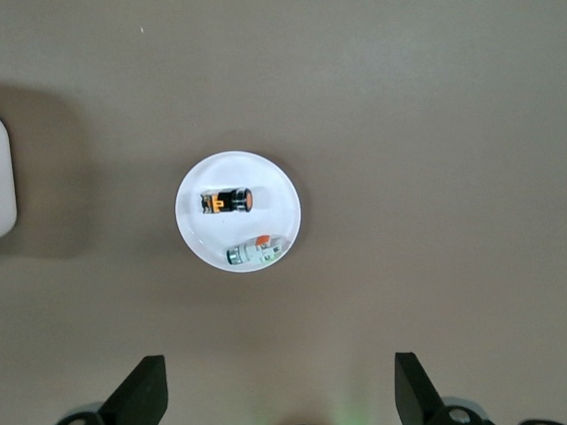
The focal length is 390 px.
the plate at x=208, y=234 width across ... 18.4 centimetres.
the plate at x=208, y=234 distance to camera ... 59.4 centimetres.
